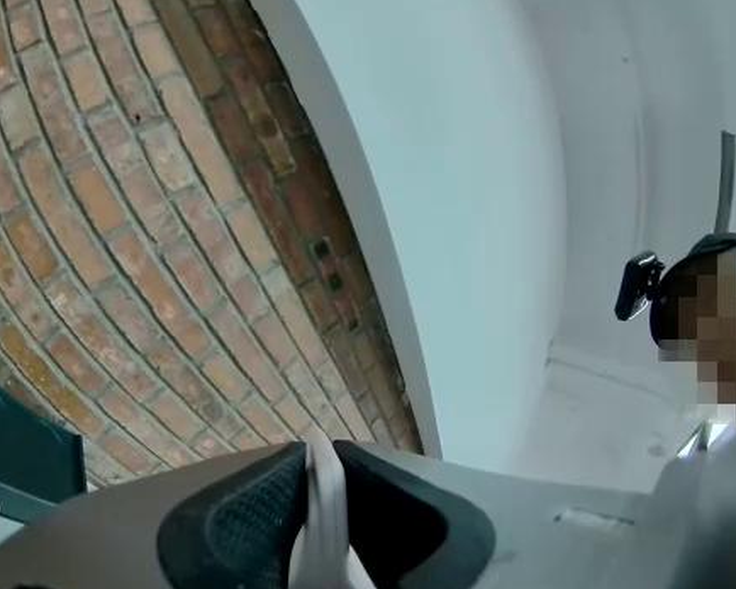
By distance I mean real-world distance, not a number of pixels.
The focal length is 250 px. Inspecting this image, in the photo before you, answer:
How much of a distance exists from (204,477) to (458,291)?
616 millimetres

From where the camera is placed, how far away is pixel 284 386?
498mm

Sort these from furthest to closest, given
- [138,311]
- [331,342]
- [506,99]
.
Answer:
[506,99] > [331,342] > [138,311]

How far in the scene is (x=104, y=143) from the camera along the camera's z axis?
0.728ft

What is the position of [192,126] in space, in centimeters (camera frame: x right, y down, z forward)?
(-26.3, -27.3, 30.7)

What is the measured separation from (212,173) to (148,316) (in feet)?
0.82

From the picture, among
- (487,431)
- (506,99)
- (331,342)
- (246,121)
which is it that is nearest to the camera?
(246,121)

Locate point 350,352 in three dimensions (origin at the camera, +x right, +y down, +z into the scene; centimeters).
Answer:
(-4.1, 14.0, 61.0)

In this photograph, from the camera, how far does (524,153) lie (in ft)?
2.69

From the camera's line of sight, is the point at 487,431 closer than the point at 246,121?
No

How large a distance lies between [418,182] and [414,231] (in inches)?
3.50

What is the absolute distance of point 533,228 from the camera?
0.97 m

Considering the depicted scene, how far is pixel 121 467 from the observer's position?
0.895 feet

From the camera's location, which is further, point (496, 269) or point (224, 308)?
point (496, 269)

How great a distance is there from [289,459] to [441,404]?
0.70 metres

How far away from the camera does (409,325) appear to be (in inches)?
21.50

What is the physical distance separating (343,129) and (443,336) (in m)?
0.48

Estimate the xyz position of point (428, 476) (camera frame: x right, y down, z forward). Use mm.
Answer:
(21, 58, 73)

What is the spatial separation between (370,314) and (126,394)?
53.7 cm

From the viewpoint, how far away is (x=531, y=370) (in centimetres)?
151.4

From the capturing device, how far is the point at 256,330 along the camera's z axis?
0.44 meters

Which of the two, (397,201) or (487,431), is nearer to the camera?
(397,201)

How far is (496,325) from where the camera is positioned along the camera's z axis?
33.03 inches
